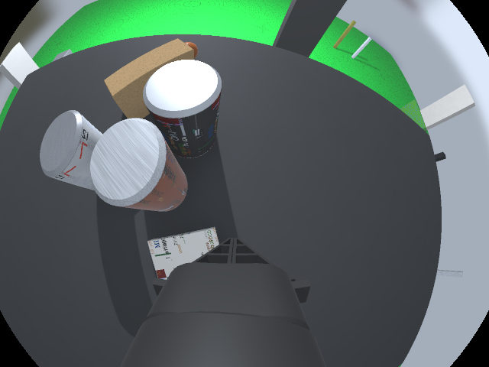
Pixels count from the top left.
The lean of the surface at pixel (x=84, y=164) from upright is 0°.
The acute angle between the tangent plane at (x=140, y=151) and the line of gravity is 90°.
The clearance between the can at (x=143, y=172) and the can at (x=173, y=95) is 0.012 m.
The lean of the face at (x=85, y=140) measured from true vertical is 0°.
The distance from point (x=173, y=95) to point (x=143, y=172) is 0.072 m.
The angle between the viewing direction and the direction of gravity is 15°.
